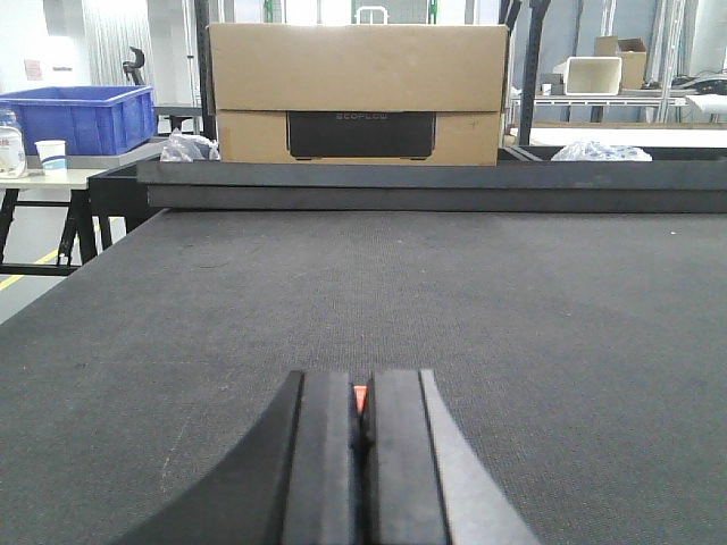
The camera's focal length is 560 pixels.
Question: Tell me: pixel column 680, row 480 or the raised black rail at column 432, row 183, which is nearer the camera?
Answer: Pixel column 680, row 480.

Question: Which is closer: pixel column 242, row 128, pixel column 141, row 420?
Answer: Pixel column 141, row 420.

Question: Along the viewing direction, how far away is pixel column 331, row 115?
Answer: 0.893 meters.

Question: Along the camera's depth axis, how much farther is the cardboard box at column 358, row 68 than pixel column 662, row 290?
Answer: 0.251 meters.

